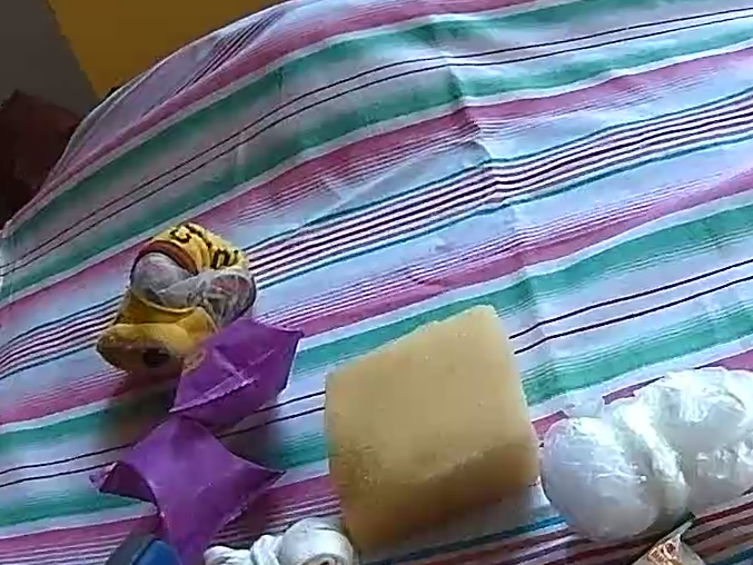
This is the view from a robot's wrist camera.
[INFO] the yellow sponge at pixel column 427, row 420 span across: 6.5 cm
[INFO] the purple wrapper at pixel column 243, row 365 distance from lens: 24.5 cm
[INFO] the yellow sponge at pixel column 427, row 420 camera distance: 20.9 cm
